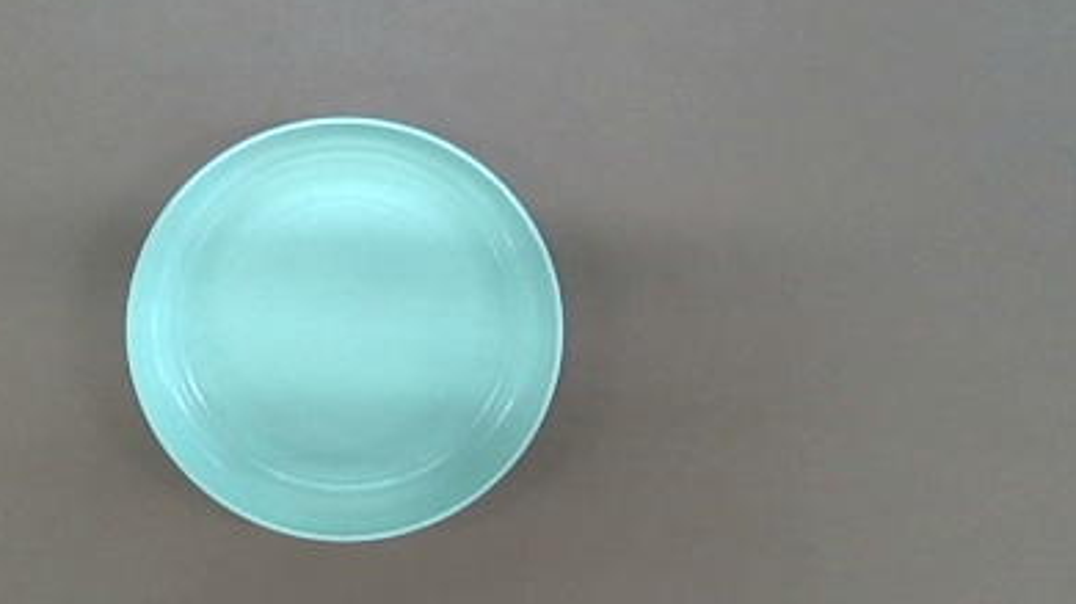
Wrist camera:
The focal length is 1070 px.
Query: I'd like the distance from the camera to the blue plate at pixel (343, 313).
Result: 50.5 centimeters.
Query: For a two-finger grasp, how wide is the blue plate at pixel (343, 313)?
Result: 19.7 centimeters.
